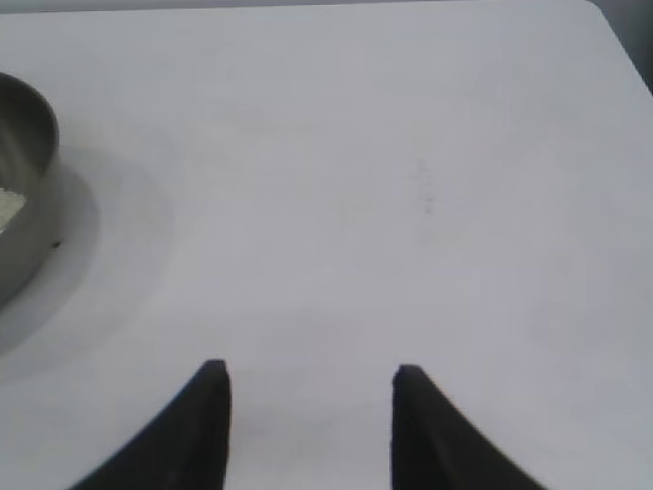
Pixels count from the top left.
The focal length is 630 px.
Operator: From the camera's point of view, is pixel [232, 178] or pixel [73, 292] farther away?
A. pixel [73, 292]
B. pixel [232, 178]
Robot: B
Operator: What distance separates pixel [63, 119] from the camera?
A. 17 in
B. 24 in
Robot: A
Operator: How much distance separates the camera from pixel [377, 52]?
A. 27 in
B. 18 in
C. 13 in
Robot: B
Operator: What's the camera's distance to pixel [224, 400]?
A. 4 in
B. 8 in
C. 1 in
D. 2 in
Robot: A
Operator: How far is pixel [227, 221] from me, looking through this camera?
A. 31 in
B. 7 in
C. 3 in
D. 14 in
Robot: D
